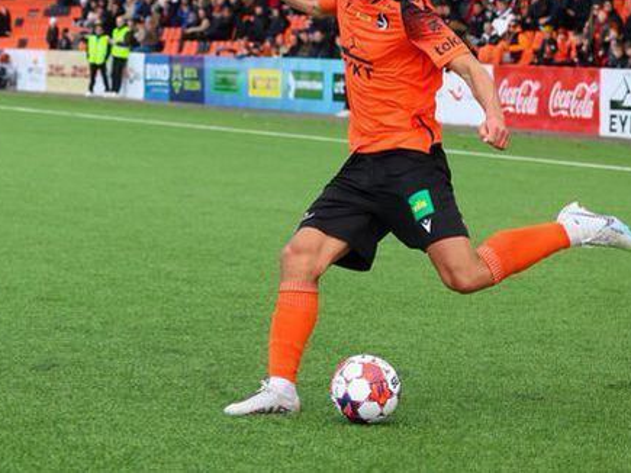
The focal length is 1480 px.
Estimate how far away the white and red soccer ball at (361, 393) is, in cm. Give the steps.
Opposite edges: (329, 388), (401, 388)
Physical span ~ 27.2 cm
Span in the image = 401 - 329 = 72 px
Depth = focal length * physical span / span in the image = 1480 * 27.2 / 72 = 559.1 cm
